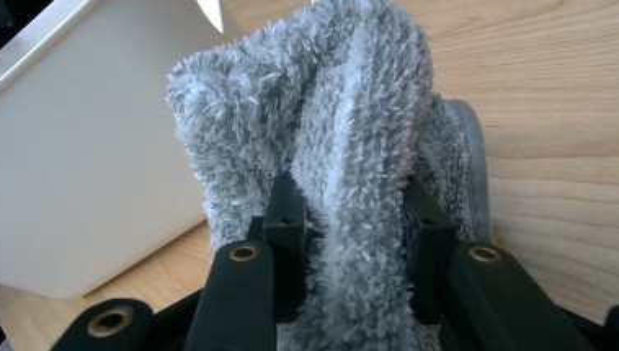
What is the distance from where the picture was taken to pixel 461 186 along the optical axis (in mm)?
107

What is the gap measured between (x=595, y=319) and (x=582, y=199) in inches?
1.91

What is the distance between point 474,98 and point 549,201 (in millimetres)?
76

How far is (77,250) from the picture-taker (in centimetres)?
24.9

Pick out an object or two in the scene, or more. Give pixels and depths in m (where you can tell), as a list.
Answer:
- white bin [67,165]
- fluffy grey towel [322,134]: 0.089 m

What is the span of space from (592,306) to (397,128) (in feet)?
0.357

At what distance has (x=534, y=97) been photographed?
18.6cm

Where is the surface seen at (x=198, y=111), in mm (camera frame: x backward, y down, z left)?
(-90, -16, 28)

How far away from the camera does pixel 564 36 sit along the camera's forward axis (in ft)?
0.647

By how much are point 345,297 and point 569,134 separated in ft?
0.505

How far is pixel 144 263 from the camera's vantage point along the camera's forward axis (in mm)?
282

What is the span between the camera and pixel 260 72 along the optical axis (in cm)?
9.0

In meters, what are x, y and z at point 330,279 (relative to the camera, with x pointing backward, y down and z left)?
(-0.075, 0.022, -0.005)

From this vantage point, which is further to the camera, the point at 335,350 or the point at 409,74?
the point at 409,74

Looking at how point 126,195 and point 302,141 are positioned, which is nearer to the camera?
point 302,141

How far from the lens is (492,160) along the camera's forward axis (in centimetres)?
17.9

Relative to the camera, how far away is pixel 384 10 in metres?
0.092

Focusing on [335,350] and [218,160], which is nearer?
[335,350]
